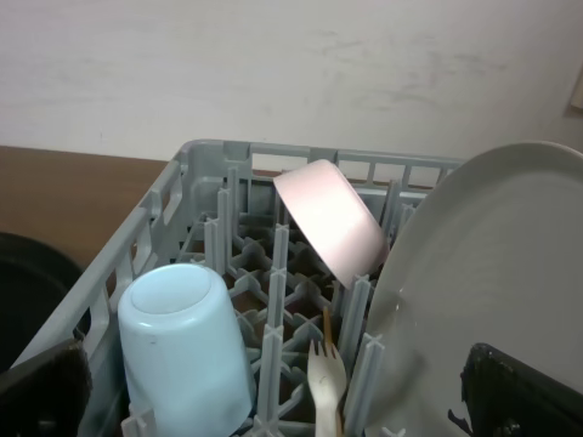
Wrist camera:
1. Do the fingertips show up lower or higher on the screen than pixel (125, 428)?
Higher
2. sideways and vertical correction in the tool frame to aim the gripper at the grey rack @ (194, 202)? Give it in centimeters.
9.0 centimeters left / 9.2 centimeters down
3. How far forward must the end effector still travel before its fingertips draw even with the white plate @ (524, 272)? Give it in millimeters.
102 millimeters
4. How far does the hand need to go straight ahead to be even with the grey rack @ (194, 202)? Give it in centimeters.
32.5 centimeters
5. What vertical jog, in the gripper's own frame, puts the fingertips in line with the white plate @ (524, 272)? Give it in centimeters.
3.9 centimeters down
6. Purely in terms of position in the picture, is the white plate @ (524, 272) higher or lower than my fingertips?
Higher
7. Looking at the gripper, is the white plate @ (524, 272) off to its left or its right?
Right
